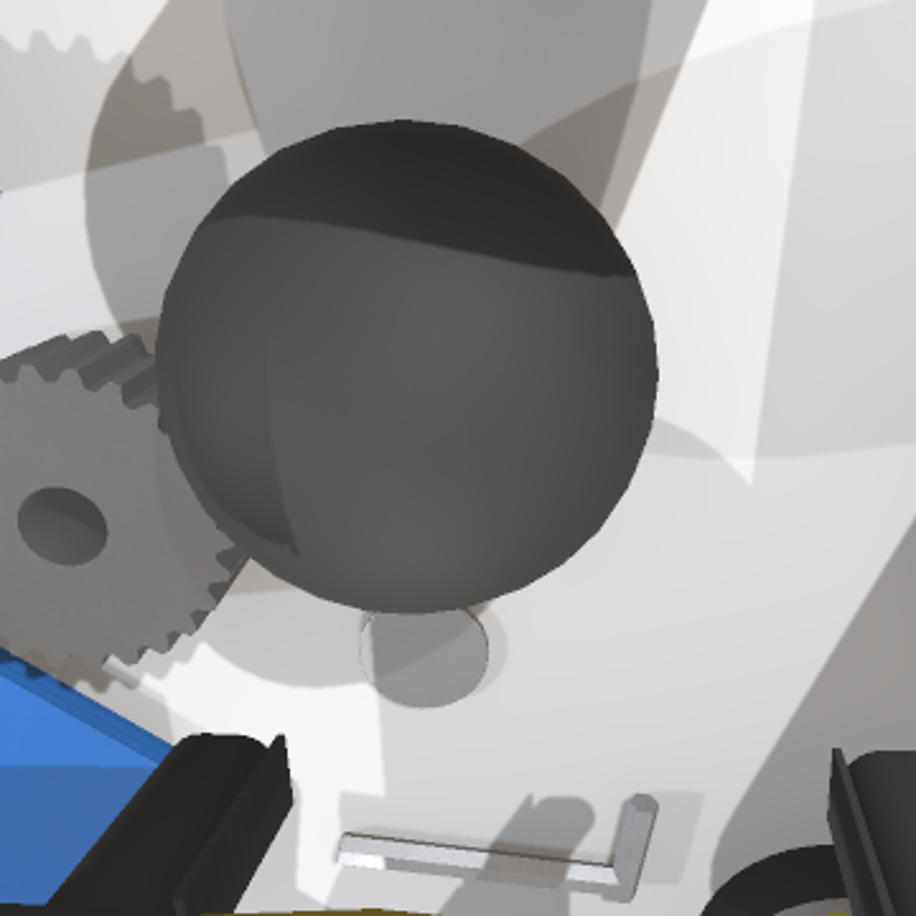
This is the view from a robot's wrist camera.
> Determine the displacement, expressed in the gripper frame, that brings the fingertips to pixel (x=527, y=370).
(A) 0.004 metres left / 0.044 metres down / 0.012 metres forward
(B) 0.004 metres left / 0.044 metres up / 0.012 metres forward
(B) 0.004 metres left / 0.044 metres up / 0.012 metres forward
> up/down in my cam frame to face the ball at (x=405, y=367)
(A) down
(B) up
(B) up
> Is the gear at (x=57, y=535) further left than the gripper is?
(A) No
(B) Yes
(B) Yes
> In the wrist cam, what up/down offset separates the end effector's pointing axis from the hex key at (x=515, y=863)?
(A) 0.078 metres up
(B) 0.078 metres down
(B) 0.078 metres down
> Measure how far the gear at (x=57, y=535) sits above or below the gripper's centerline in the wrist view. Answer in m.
0.006 metres up
